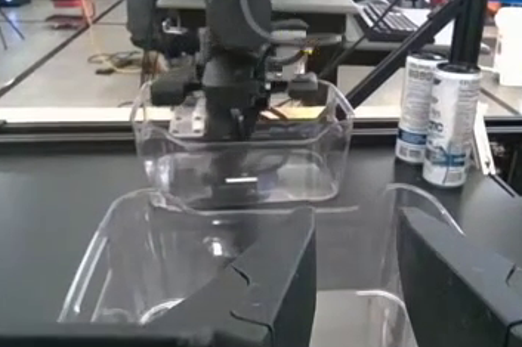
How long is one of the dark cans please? approximately 156 mm
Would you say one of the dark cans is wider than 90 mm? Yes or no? no
